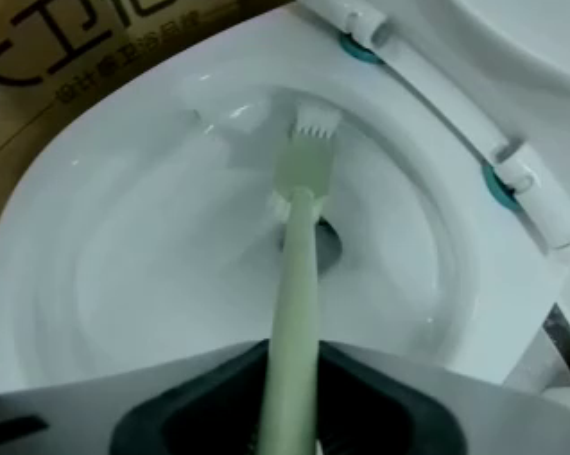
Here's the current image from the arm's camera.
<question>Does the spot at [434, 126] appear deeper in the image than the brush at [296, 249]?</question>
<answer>Yes.</answer>
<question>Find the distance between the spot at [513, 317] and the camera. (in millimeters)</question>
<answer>~149 millimeters.</answer>
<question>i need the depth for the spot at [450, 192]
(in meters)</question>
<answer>~0.173 meters.</answer>
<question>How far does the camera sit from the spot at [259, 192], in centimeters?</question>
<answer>~31.8 centimeters.</answer>
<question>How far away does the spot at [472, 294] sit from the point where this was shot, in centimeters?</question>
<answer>~15.8 centimeters.</answer>
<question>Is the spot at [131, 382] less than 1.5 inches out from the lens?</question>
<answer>No.</answer>
